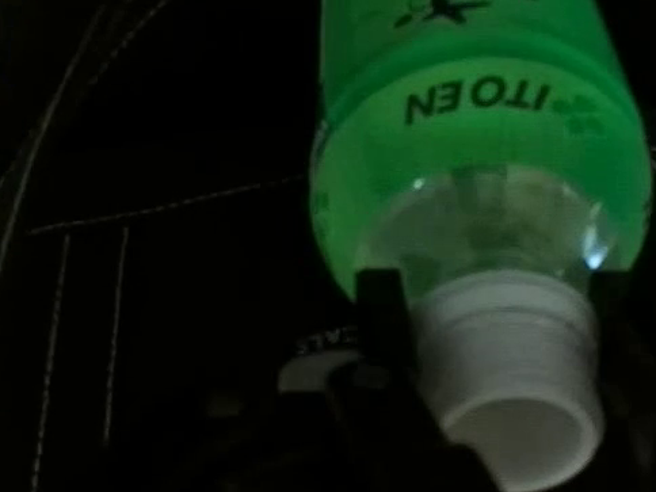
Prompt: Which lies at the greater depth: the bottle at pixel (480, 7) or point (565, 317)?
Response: The bottle at pixel (480, 7)

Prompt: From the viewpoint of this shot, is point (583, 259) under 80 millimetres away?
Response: Nope

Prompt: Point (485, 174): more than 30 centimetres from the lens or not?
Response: Nope

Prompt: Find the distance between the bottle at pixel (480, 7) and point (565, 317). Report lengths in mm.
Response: 65 millimetres

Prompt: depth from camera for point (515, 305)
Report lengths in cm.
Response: 15.4 centimetres

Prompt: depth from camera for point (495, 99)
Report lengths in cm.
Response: 17.4 centimetres

